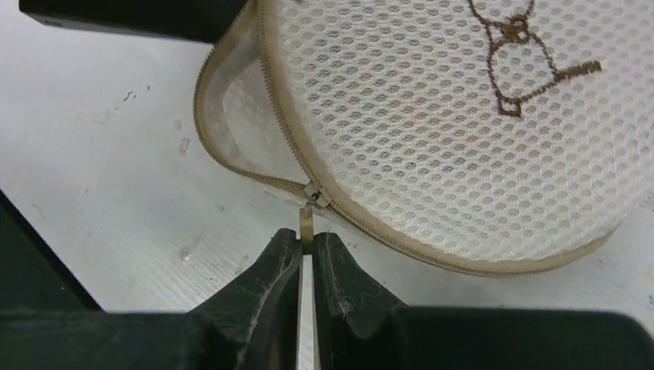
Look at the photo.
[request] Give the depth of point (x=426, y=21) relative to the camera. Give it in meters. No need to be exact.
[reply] 0.14
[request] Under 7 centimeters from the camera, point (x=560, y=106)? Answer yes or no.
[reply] No.
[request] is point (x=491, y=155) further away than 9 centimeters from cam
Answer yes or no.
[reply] Yes.
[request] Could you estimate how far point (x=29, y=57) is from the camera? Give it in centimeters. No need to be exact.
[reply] 33
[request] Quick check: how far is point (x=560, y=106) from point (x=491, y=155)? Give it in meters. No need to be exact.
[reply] 0.03
